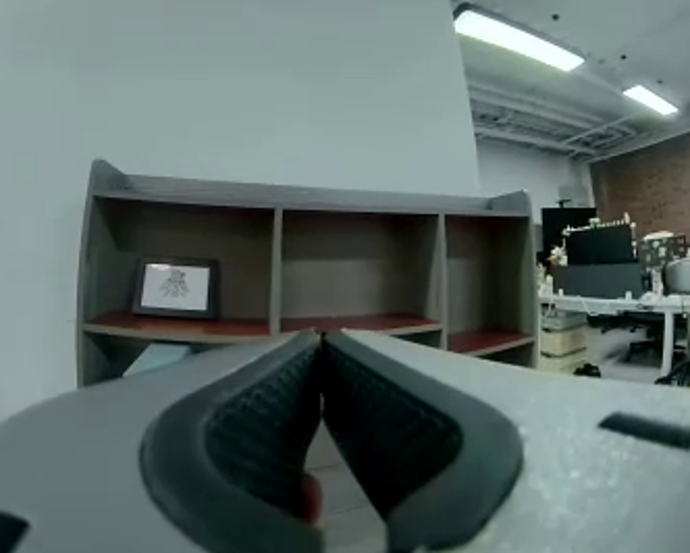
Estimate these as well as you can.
Query: What's the depth to the surface at [420, 77]?
Result: Roughly 71.3 cm
Query: What's the depth to the surface at [553, 265]?
Result: Roughly 248.7 cm
Query: What's the depth to the surface at [144, 267]?
Result: Roughly 52.6 cm
